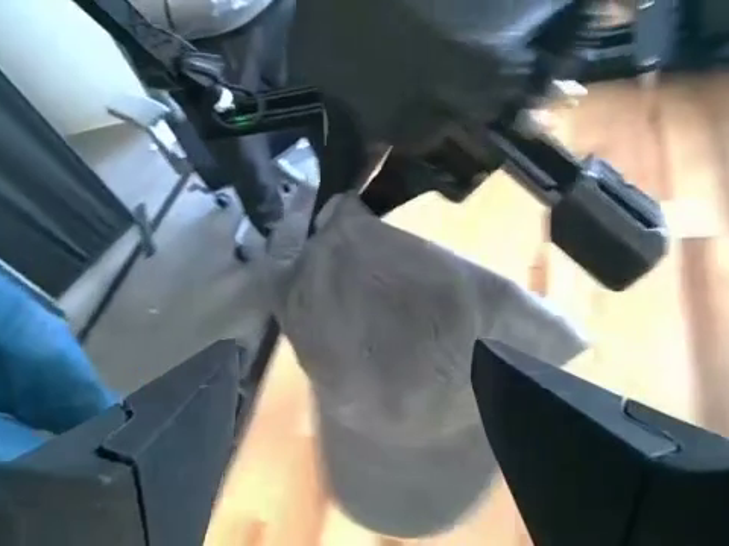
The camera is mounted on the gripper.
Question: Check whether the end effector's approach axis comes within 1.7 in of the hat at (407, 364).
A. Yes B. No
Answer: B. No

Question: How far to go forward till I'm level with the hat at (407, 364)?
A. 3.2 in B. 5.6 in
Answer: A. 3.2 in

